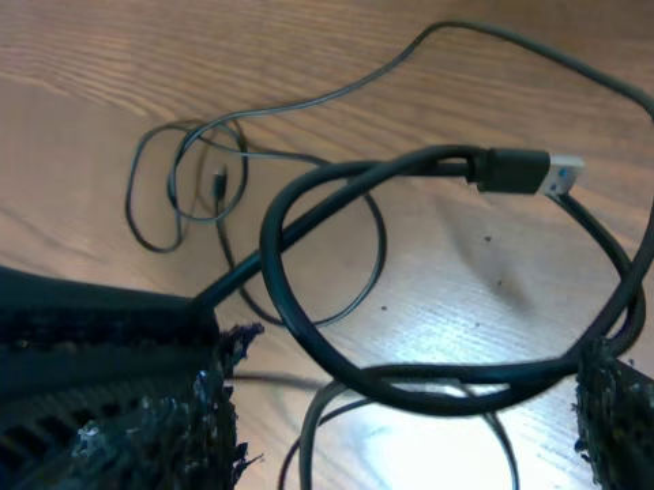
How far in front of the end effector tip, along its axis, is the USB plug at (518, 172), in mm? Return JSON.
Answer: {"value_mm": 52}
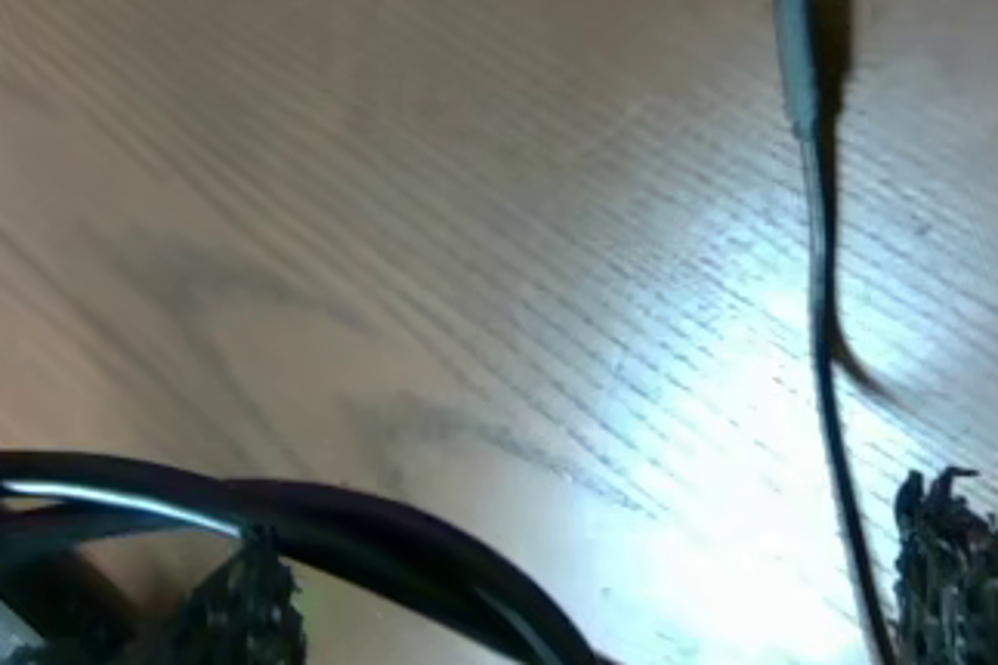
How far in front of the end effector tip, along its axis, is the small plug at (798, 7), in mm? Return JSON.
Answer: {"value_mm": 145}
